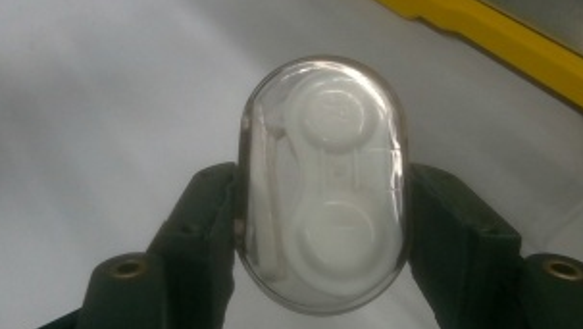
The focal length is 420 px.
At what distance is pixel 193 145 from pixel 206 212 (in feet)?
0.482

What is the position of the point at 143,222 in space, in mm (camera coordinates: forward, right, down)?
(196, -70, 27)

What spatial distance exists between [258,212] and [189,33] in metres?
0.208

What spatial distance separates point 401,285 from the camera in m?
0.173

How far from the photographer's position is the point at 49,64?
0.839ft

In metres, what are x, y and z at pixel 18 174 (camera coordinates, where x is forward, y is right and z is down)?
(0.215, -0.143, 0.005)

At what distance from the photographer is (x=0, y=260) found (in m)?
0.191

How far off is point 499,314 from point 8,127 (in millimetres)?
257

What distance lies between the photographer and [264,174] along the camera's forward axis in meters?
0.085

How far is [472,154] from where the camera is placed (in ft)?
0.666

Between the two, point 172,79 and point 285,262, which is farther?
point 172,79

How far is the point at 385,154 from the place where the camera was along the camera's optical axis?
8.5 cm

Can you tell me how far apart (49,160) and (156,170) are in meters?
0.061

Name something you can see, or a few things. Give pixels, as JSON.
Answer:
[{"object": "small clear oval case", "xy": [322, 183]}]

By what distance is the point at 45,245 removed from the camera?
193 mm

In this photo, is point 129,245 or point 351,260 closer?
point 351,260

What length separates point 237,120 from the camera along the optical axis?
22.3 cm

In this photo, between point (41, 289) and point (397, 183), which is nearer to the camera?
point (397, 183)
